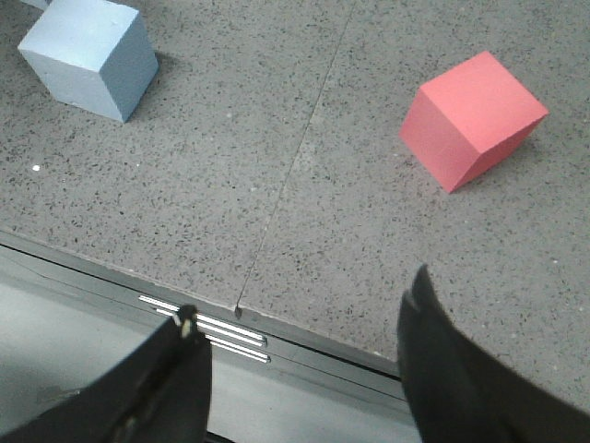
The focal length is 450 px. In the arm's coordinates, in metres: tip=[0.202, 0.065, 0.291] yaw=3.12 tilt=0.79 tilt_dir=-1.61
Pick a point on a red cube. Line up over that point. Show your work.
Red cube: pixel (470, 115)
Going straight down, the gripper lands at: (298, 414)
Error right in the image ~ 0.114 m
Error up in the image ~ 0.158 m
Image right, in the arm's axes = (cos(yaw), sin(yaw)) = (cos(3.12), sin(3.12)) = (-1.000, 0.022)
Image up, in the arm's axes = (-sin(yaw), cos(yaw)) = (-0.022, -1.000)
Move = error right * image right + error up * image up = 0.114 * (-1.000, 0.022) + 0.158 * (-0.022, -1.000) = (-0.117, -0.155) m
New position = tip + move = (0.202, 0.065) + (-0.117, -0.155) = (0.085, -0.090) m
Distance to move = sqrt((-0.117)**2 + (-0.155)**2) = 0.194 m
Lined up already (within 0.02 m)? 0.194 >= 0.02, so no
